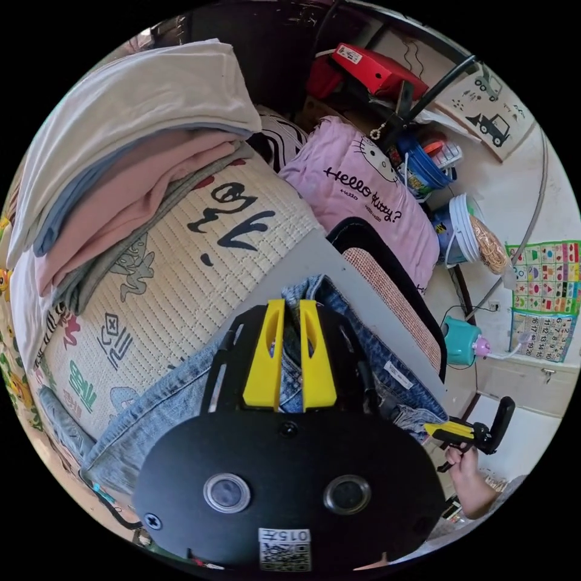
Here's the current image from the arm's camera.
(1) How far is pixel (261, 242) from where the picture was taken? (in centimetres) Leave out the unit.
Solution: 19.2
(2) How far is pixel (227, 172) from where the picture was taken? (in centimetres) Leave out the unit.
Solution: 18.5
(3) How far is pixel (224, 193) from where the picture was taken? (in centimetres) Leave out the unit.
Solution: 18.4
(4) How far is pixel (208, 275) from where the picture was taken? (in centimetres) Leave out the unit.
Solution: 18.2
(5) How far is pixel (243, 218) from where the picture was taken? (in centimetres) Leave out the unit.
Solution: 18.9
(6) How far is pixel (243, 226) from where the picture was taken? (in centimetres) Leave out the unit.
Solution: 18.9
